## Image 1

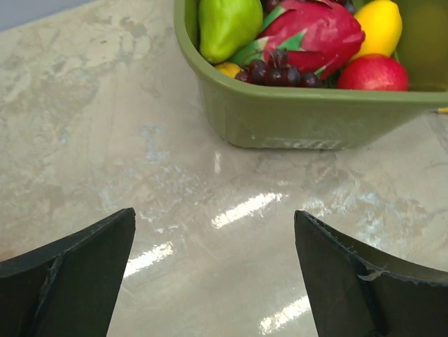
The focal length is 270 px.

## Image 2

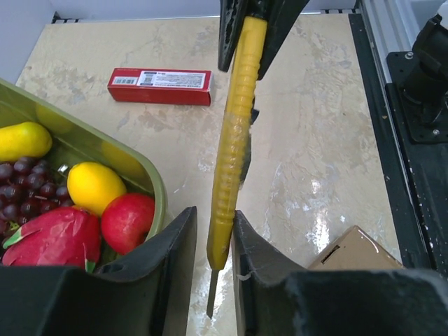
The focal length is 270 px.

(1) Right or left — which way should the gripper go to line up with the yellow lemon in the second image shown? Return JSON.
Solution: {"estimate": "left"}
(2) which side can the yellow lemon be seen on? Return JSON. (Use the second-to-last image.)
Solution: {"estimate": "right"}
